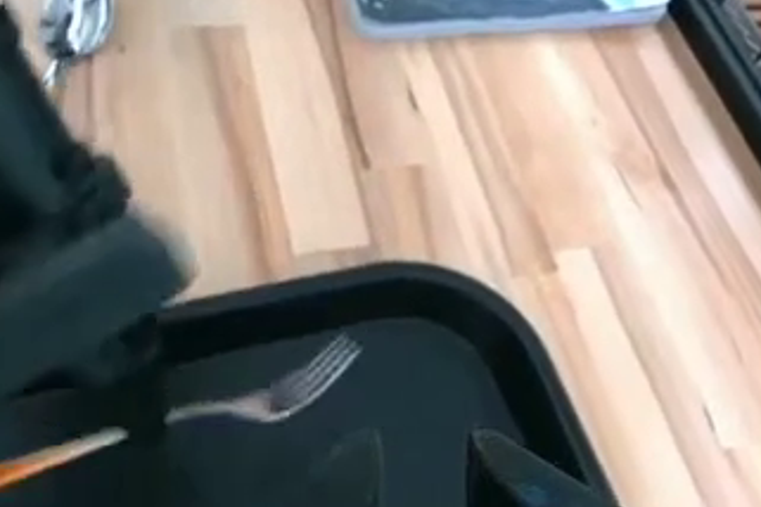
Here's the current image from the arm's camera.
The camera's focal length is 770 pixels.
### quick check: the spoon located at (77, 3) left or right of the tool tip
Left

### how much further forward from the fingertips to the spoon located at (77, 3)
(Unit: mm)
393 millimeters

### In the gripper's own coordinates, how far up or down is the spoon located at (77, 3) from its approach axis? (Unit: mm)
76 millimeters up

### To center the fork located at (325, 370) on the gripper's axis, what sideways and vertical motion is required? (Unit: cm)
2.7 centimeters left, then 9.2 centimeters down

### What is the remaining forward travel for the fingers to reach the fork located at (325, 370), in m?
0.240 meters

